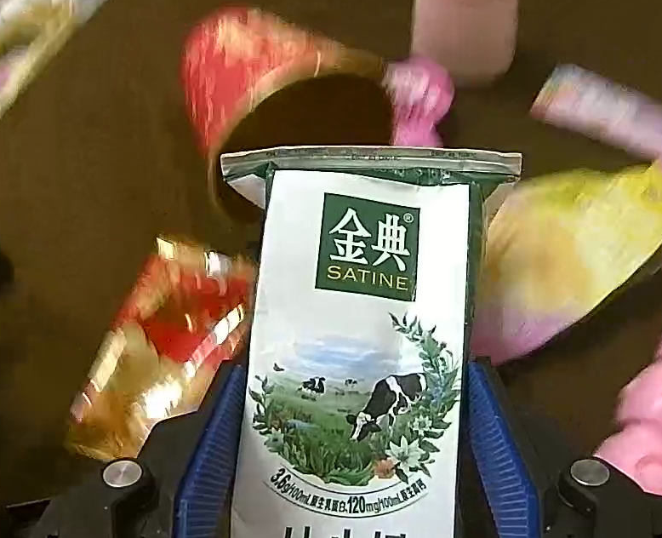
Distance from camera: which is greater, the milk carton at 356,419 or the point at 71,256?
The farther one is the point at 71,256.

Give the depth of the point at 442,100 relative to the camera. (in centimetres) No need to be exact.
21 centimetres or so.

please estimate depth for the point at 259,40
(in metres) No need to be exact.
Somewhere near 0.18 metres.

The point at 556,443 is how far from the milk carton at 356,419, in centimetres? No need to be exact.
Around 4 centimetres.

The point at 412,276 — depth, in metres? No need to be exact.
Looks like 0.12 metres.

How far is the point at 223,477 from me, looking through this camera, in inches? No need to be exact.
Looks like 4 inches.

